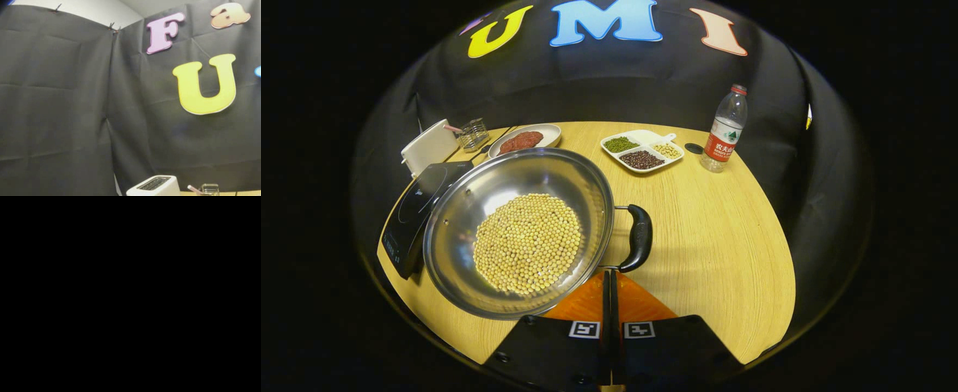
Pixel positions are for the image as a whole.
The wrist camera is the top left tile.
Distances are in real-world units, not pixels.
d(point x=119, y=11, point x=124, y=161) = 2412 mm.
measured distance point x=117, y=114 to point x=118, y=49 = 617 mm.
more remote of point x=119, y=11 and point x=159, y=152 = Point x=119, y=11.
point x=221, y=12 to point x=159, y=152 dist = 1092 mm.
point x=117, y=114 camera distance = 1121 mm.
